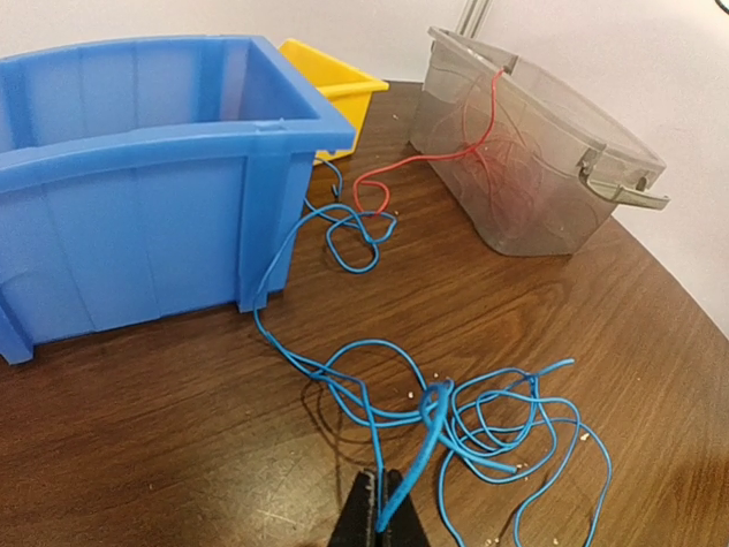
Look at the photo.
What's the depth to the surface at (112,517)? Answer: 11.8 cm from the camera.
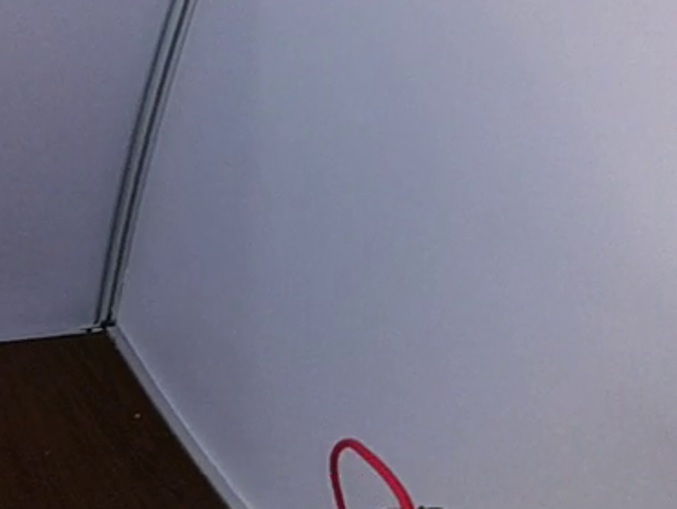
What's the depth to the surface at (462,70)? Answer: 52.9 cm from the camera.
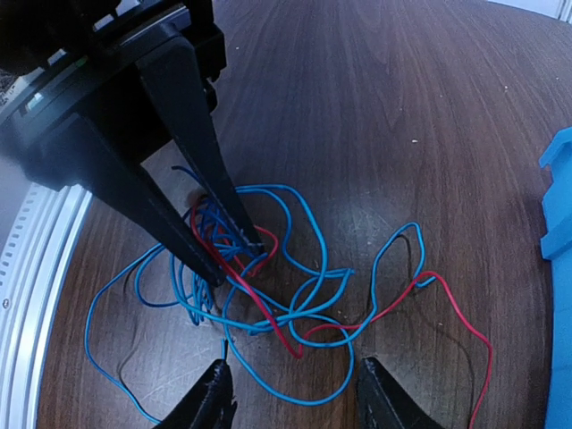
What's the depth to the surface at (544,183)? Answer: 19.1 cm from the camera.
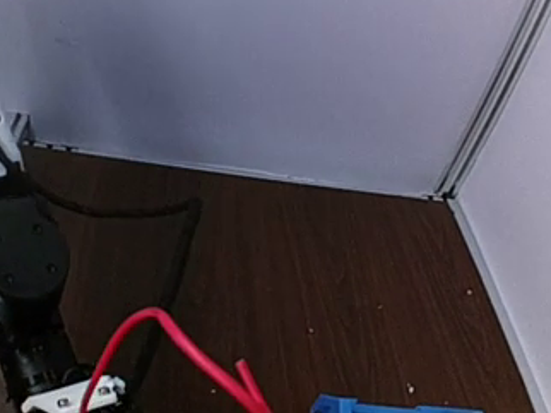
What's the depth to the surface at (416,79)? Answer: 86.6 cm from the camera.
